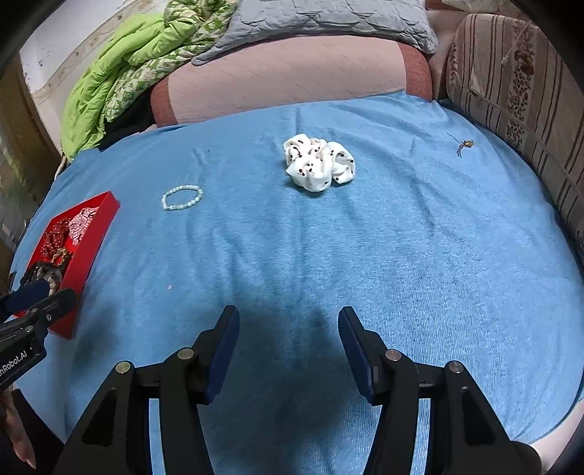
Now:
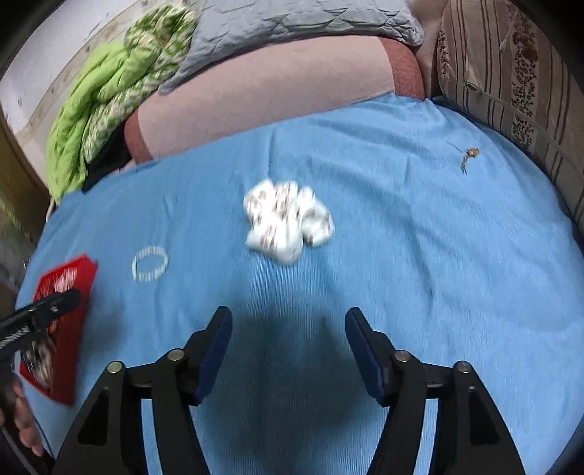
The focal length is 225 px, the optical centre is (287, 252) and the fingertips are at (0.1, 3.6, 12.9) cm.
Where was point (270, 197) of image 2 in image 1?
[306, 143]
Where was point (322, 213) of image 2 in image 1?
[349, 158]
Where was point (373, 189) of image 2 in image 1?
[385, 154]
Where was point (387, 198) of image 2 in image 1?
[396, 161]
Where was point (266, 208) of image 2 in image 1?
[304, 150]
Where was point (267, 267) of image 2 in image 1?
[299, 196]
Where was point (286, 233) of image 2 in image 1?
[321, 167]
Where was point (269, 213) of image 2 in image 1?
[306, 153]
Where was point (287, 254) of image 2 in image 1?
[320, 184]
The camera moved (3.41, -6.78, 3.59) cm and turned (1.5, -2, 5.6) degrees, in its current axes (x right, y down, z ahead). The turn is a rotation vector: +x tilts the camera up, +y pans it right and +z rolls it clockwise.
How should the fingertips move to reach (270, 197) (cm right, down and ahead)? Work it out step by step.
In image 1: (306, 143)
Lens distortion: too large to triangulate
Depth ~ 19.9 cm
Right of the camera ~ -1.6 cm
Down from the camera ~ -5.0 cm
Offset = (right, down, depth) - fingertips = (-1.6, -5.0, 19.9) - (0.1, 3.6, 12.9) = (-1.7, -8.6, 7.0) cm
Is that point where the fingertips would close? no
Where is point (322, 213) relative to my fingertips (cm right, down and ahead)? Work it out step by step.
In image 1: (349, 158)
Lens distortion: too large to triangulate
Depth ~ 17.8 cm
Right of the camera = (x - centre x) * depth / focal length = (322 - 287) * 17.8 / 225 = 2.8 cm
Down from the camera = (y - centre y) * depth / focal length = (213 - 252) * 17.8 / 225 = -3.1 cm
Offset = (right, down, depth) - fingertips = (2.8, -3.1, 17.8) - (0.1, 3.6, 12.9) = (2.7, -6.7, 4.9) cm
Is that point where the fingertips would close? no
